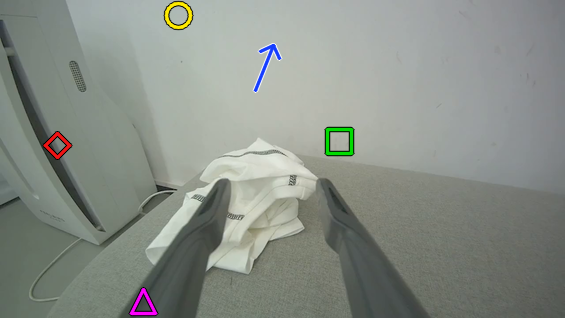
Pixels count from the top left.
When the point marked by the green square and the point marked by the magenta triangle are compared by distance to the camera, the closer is the point marked by the magenta triangle.
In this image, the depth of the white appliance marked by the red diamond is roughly 23.9 inches.
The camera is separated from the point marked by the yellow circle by 25.8 inches.
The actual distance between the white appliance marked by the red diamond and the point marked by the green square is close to 33.5 inches.
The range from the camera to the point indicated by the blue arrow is 24.0 inches.
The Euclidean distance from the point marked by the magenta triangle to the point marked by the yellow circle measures 33.1 inches.
